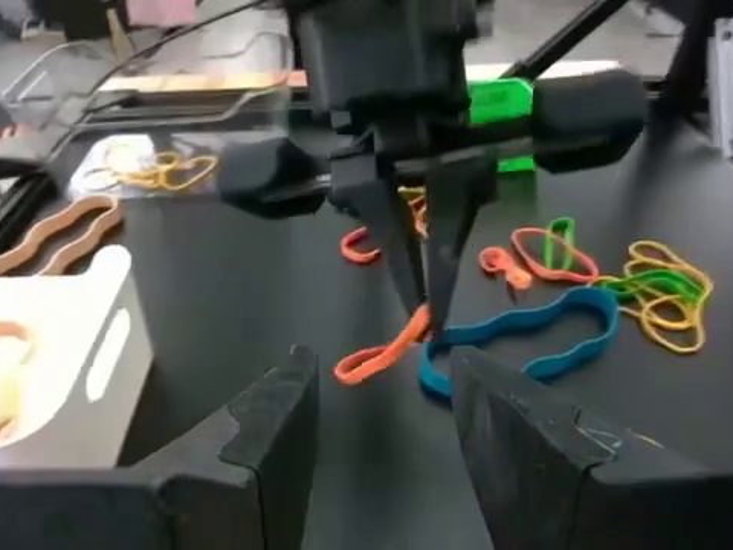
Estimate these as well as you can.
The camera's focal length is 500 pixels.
Prompt: Could you estimate how far the bright green basket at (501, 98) is from the fingertips of the gripper?
[A] 42 centimeters
[B] 77 centimeters
Response: [A]

